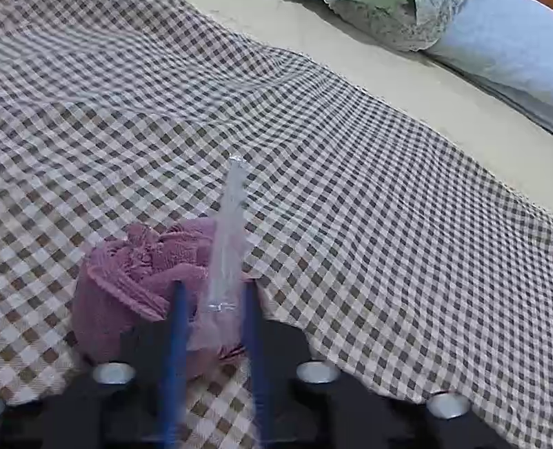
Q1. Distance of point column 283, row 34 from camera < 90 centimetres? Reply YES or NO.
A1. YES

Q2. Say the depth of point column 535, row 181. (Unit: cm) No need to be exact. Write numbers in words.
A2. fifty-five centimetres

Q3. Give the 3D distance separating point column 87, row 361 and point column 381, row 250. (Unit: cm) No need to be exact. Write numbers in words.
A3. twenty centimetres

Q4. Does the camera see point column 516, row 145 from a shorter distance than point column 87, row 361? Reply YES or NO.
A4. NO

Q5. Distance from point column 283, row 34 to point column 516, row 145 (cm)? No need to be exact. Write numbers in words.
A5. forty-four centimetres

